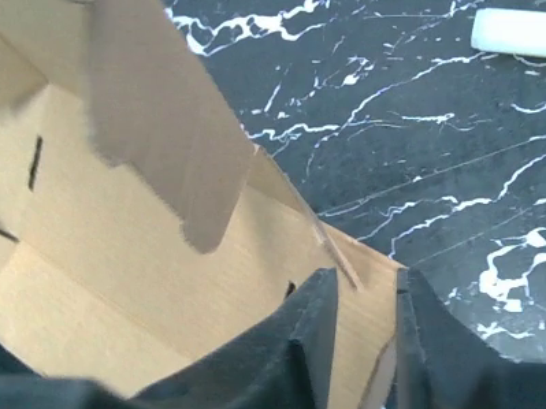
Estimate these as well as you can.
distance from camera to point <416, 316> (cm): 10.4
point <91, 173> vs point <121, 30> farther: point <91, 173>
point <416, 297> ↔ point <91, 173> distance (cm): 24.1
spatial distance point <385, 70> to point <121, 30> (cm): 22.3
